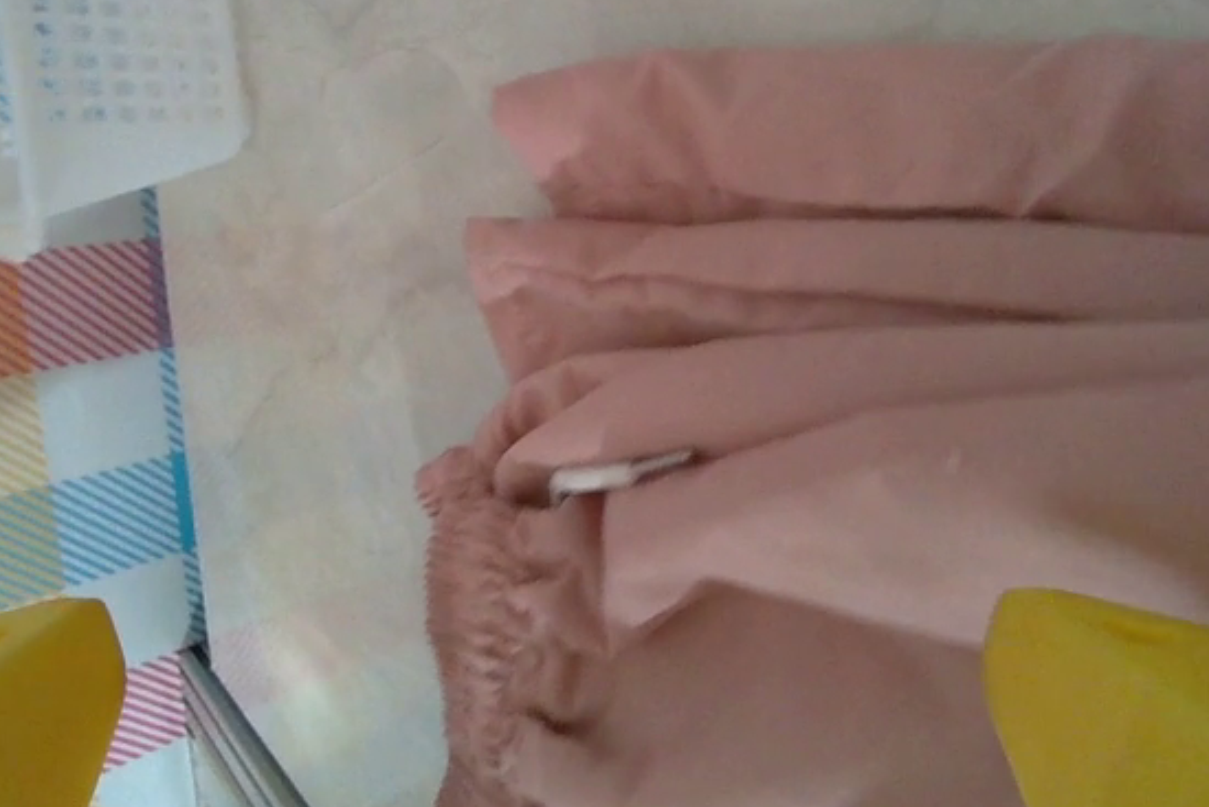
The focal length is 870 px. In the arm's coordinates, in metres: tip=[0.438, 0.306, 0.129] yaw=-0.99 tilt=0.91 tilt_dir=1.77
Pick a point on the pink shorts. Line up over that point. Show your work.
Pink shorts: at (875, 445)
Spot straight below the gripper: (879, 491)
Gap right in the picture: about -0.003 m
Gap up in the picture: about 0.007 m
Picture right, in the arm's axes = (cos(yaw), sin(yaw)) = (cos(-0.99), sin(-0.99)) = (0.549, -0.836)
Picture up, in the arm's axes = (-sin(yaw), cos(yaw)) = (0.836, 0.549)
Move = gap right * picture right + gap up * picture up = -0.003 * (0.549, -0.836) + 0.007 * (0.836, 0.549) = (0.004, 0.006) m
New position = tip + move = (0.438, 0.306) + (0.004, 0.006) = (0.442, 0.312) m
Length of the move = sqrt(0.004^2 + 0.006^2) = 0.007 m
Lined up before the move (within 0.02 m)? 0.007 < 0.02, so yes
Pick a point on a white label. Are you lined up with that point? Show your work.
White label: at (623, 473)
Spot straight below the gripper: (879, 491)
Gap right in the picture: about -0.062 m
Gap up in the picture: about -0.014 m, after correcting for the viewing angle (in raw pixels, the point is above the landing spot)
Picture right, in the arm's axes = (cos(yaw), sin(yaw)) = (cos(-0.99), sin(-0.99)) = (0.549, -0.836)
Picture up, in the arm's axes = (-sin(yaw), cos(yaw)) = (0.836, 0.549)
Move = gap right * picture right + gap up * picture up = -0.062 * (0.549, -0.836) + (-0.014) * (0.836, 0.549) = (-0.046, 0.044) m
New position = tip + move = (0.438, 0.306) + (-0.046, 0.044) = (0.392, 0.350) m
Length of the move = sqrt((-0.046)^2 + 0.044^2) = 0.064 m
Lined up (within 0.02 m)? 0.064 >= 0.02, so no
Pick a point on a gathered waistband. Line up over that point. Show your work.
Gathered waistband: at (493, 640)
Spot straight below the gripper: (879, 491)
Gap right in the picture: about -0.105 m
Gap up in the picture: about -0.071 m
Picture right, in the arm's axes = (cos(yaw), sin(yaw)) = (cos(-0.99), sin(-0.99)) = (0.549, -0.836)
Picture up, in the arm's axes = (-sin(yaw), cos(yaw)) = (0.836, 0.549)
Move = gap right * picture right + gap up * picture up = -0.105 * (0.549, -0.836) + (-0.071) * (0.836, 0.549) = (-0.117, 0.049) m
New position = tip + move = (0.438, 0.306) + (-0.117, 0.049) = (0.321, 0.355) m
Length of the move = sqrt((-0.117)^2 + 0.049^2) = 0.127 m
Lined up before the move (within 0.02 m)? 0.127 >= 0.02, so no
